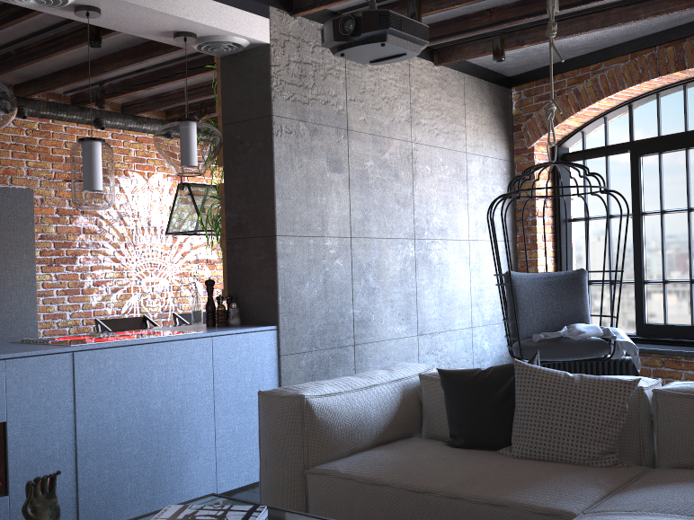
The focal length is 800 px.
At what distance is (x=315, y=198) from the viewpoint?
15.5 feet

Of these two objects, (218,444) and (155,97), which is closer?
(218,444)

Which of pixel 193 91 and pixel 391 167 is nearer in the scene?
pixel 391 167

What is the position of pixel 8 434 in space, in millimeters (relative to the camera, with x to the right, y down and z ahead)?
(-1359, 701, 3183)

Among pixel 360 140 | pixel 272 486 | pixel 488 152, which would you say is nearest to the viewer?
pixel 272 486

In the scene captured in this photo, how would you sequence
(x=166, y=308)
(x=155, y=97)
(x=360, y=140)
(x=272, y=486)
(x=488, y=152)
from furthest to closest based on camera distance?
(x=166, y=308)
(x=155, y=97)
(x=488, y=152)
(x=360, y=140)
(x=272, y=486)

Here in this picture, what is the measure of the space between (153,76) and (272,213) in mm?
2337

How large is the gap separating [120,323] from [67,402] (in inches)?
127

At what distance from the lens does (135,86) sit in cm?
630

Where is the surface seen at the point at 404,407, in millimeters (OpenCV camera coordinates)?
(254, 656, 3542)

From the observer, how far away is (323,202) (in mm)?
4759

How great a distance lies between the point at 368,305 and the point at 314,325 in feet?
1.77

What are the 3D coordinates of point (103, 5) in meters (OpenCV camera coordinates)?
(-1.14, -1.19, 3.75)

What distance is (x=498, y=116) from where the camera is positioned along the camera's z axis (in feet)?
21.5

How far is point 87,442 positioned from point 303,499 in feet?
3.35

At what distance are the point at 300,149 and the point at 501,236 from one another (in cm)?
249

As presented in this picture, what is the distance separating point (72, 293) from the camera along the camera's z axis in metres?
6.80

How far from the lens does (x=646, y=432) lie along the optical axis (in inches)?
121

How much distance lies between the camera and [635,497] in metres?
2.50

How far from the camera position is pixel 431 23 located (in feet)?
17.1

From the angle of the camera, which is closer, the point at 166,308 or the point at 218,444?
the point at 218,444

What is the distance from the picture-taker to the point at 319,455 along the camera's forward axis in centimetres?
315

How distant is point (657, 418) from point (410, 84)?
126 inches
